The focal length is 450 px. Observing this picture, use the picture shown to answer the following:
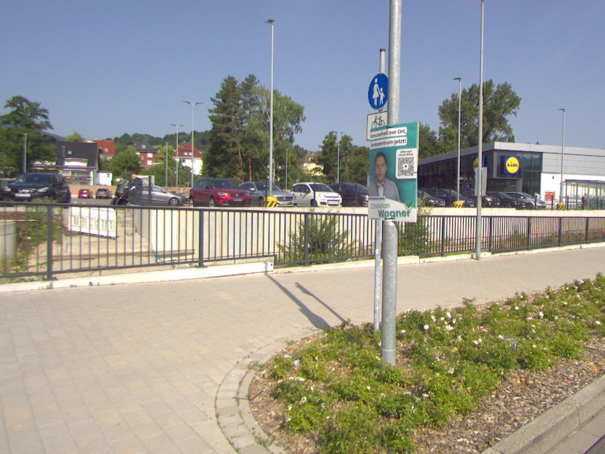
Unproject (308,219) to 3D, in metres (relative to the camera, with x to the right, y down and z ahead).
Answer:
(0.15, -0.16, 10.32)

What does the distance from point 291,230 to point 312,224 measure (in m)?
9.69

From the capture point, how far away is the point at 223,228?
1834cm

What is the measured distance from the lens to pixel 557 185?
159 ft

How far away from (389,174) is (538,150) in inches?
2019

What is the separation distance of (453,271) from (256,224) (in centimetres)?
1017

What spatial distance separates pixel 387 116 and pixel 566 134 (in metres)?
37.2

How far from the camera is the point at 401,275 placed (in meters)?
9.79

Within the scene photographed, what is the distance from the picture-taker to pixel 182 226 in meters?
17.4

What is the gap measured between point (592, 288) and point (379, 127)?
20.6 feet

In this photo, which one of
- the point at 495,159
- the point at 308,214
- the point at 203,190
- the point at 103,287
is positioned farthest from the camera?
the point at 495,159

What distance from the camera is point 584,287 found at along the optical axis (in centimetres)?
828

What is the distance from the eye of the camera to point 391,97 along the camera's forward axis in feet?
12.7

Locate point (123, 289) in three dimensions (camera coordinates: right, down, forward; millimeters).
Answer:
(-2875, 955, 7633)

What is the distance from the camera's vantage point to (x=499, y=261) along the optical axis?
1259 cm

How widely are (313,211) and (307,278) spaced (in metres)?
1.80

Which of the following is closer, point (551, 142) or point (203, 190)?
point (203, 190)

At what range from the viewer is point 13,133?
82.6 meters

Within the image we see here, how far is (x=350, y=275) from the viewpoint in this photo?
378 inches

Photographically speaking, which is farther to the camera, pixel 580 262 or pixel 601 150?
pixel 601 150

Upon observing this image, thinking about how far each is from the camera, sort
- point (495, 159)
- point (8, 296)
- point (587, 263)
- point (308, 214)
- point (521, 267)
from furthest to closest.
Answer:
point (495, 159), point (587, 263), point (521, 267), point (308, 214), point (8, 296)

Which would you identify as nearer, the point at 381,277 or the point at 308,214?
the point at 381,277

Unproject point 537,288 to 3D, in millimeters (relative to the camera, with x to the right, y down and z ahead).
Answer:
(4844, 1227, 8869)
